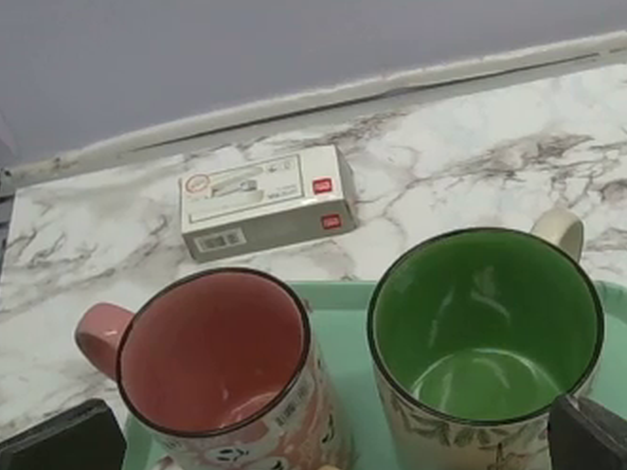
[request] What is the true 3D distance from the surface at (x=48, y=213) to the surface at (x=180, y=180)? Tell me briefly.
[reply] About 12.4 centimeters.
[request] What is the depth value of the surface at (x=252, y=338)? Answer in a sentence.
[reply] Its depth is about 36.1 centimeters.
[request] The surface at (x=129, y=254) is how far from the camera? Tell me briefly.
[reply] Somewhere near 53.8 centimeters.
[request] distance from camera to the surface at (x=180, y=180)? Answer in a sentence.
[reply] I'd say 53.0 centimeters.
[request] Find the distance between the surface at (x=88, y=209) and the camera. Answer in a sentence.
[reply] I'd estimate 57.9 centimeters.
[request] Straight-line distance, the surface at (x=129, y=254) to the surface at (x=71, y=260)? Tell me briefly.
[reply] Roughly 4.5 centimeters in a straight line.
